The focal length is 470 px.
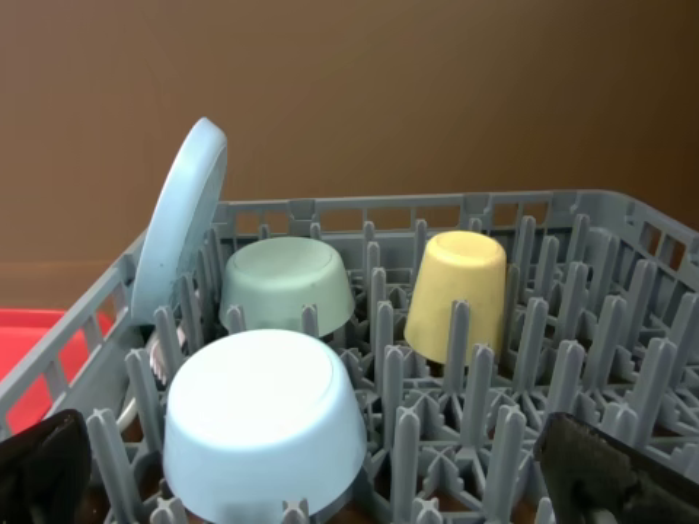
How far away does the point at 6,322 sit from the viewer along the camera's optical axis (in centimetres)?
47.4

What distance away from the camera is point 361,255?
53.1 cm

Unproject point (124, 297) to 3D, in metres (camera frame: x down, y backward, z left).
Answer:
(0.030, -0.380, 0.187)

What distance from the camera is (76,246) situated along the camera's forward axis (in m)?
0.626

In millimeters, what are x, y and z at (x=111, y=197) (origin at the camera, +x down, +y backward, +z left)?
(-86, -600, 314)

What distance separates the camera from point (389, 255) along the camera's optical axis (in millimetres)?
544

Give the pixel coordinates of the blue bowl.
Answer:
(264,424)

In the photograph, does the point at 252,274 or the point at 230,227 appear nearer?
the point at 252,274

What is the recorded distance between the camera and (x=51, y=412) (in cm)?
27.5

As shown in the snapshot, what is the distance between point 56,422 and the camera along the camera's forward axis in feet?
0.266

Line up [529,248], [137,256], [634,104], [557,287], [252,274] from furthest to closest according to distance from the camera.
[634,104] > [529,248] > [557,287] > [137,256] > [252,274]

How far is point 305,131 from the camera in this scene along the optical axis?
57.9 centimetres

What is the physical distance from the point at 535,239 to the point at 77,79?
56.5 centimetres

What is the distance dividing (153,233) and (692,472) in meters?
0.371

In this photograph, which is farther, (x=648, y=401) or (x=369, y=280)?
(x=369, y=280)

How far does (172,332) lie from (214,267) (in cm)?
12.4

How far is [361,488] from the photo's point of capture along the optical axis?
281 millimetres

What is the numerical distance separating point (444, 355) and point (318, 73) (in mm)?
365

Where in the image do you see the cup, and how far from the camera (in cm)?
(459, 293), 34.2 cm
